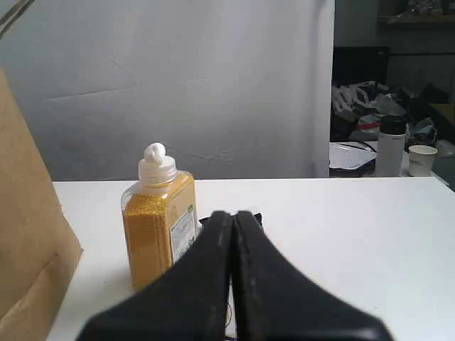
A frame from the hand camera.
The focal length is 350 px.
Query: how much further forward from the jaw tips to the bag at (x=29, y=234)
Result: about 19.2 centimeters
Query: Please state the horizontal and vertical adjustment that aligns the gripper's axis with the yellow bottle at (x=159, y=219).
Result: left 7.0 centimeters, down 11.7 centimeters
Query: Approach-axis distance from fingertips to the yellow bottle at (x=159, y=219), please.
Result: about 22.1 centimeters
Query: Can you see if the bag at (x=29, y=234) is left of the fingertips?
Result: yes
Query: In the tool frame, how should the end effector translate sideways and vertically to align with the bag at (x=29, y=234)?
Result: left 18.8 centimeters, down 11.5 centimeters
